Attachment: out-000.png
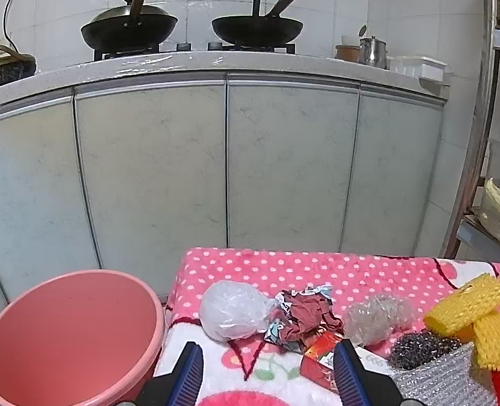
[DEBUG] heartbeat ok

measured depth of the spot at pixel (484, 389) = 19cm
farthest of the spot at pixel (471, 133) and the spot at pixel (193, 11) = the spot at pixel (193, 11)
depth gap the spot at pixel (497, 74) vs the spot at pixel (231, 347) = 16cm
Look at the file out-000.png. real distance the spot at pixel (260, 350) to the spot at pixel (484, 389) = 21cm
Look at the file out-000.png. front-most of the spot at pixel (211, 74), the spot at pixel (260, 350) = the spot at pixel (260, 350)
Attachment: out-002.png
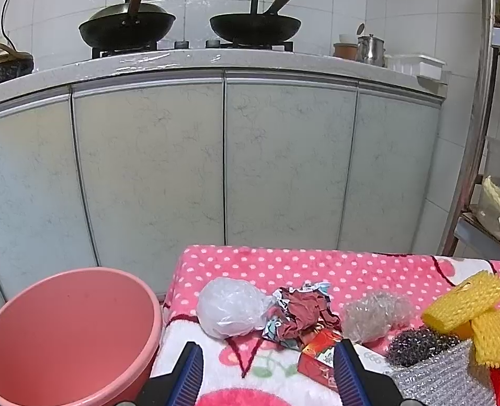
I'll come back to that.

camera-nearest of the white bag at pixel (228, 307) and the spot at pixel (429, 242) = the white bag at pixel (228, 307)
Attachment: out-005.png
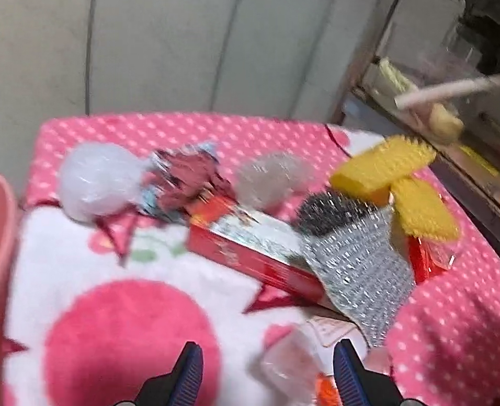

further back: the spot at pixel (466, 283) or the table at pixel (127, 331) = the spot at pixel (466, 283)
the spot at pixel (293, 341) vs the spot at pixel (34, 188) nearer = the spot at pixel (293, 341)
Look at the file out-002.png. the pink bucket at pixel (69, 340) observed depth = 38cm
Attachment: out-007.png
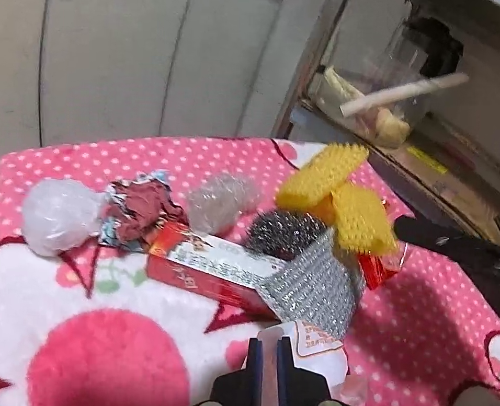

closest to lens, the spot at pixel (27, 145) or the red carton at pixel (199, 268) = the red carton at pixel (199, 268)
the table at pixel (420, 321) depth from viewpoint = 27cm
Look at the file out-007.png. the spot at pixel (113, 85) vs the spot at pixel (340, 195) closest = the spot at pixel (340, 195)
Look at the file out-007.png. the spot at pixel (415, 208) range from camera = 50cm
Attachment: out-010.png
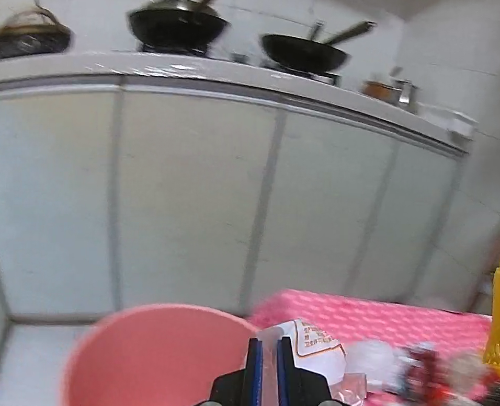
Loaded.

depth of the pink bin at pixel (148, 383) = 35cm
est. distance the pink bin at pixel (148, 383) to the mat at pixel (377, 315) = 32cm
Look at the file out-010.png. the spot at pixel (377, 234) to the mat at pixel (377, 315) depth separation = 67cm
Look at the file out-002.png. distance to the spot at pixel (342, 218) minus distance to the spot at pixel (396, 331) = 76cm
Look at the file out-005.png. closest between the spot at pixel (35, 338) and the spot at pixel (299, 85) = the spot at pixel (35, 338)
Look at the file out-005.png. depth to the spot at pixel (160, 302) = 19cm
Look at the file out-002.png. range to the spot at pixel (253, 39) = 100cm
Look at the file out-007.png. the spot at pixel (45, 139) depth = 73cm
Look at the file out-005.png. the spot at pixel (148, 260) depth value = 21cm
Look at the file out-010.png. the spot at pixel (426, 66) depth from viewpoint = 123cm
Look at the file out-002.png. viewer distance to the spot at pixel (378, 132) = 97cm
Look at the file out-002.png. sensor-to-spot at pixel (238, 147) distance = 88cm
